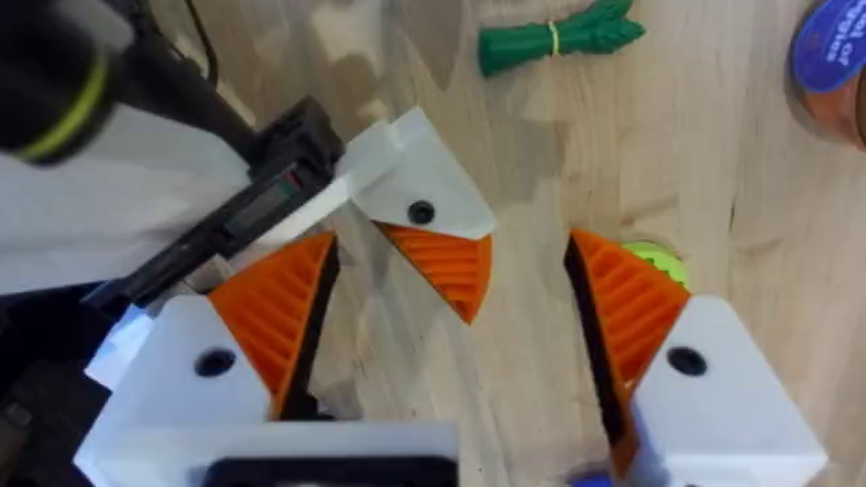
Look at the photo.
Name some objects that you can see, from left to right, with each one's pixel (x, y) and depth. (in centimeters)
- green bundle: [604, 27], 30.7 cm
- lime green round object: [663, 259], 40.3 cm
- jar with blue lid: [828, 49], 30.1 cm
- blue object: [830, 48], 30.1 cm

